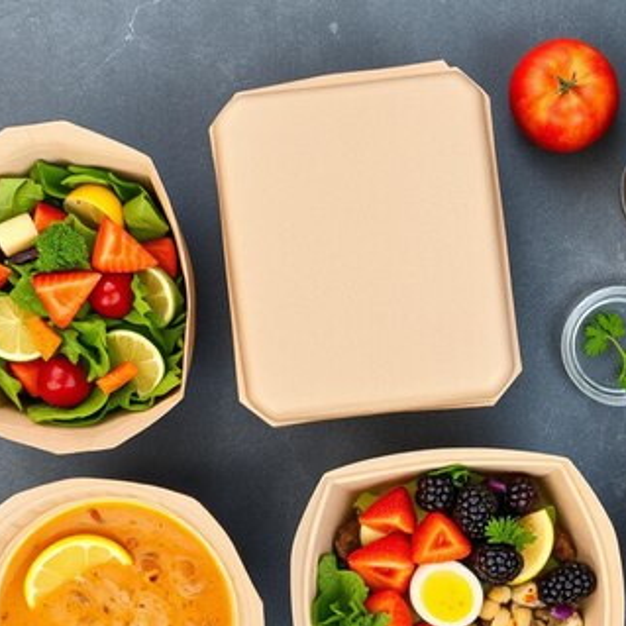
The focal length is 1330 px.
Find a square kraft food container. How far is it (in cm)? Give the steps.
Position in the image: (364, 246)
Endpoints: (344, 73), (383, 411)
Apparent size = √((383 − 344)² + (411 − 73)²) = 340 px
Physical size ≈ 17.3 cm
Distance = focal length × physical size ÷ apparent size = 1330 × 17.3 ÷ 340 = 67.7 cm
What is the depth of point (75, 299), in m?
0.685
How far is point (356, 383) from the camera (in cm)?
67.8
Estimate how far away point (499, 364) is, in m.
0.681
